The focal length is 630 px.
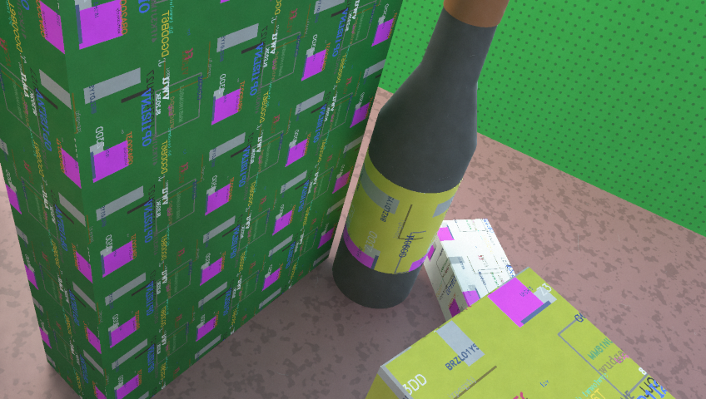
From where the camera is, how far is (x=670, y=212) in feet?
2.108

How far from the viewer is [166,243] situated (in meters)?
0.277

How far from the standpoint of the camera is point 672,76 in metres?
0.565

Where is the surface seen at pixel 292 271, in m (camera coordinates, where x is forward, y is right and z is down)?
(0.420, -0.040, 0.048)

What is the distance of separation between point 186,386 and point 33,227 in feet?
0.484

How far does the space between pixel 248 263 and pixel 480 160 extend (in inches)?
11.72

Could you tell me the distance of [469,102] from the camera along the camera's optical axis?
336mm

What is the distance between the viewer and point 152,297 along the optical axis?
29.5 centimetres

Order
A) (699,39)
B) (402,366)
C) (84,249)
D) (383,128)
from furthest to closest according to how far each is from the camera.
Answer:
(699,39), (383,128), (84,249), (402,366)

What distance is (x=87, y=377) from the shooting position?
323mm

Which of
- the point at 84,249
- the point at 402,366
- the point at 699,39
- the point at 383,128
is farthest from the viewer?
the point at 699,39

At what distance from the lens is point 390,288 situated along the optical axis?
42.3 centimetres

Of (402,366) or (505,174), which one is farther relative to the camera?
(505,174)

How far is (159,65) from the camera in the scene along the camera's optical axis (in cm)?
21.0

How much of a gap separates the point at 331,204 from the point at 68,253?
0.183 m

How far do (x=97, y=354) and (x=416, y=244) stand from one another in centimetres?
19.4

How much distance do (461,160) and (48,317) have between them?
231 mm

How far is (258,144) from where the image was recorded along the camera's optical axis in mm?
290

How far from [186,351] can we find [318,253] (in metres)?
0.118

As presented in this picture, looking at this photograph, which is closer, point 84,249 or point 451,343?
point 451,343

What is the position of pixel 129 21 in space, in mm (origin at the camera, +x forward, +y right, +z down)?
(189, -67, -54)

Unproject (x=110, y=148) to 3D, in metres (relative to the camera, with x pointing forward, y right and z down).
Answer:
(0.215, -0.083, -0.017)

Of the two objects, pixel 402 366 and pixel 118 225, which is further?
pixel 118 225
